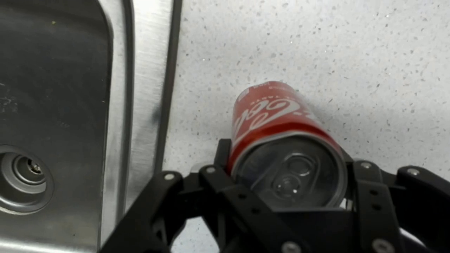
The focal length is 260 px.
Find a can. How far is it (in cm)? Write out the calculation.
Pixel: (286, 162)
Edges: (231, 149), (335, 141)
Size in the image = √((335 − 231)² + (149 − 141)²) = 104 px
Physical size ≈ 5.1 cm
Depth = focal length × physical size / size in the image = 260 × 5.1 / 104 = 12.8 cm
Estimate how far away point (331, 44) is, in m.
0.20
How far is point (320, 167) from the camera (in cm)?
13.0
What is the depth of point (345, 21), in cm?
19.6
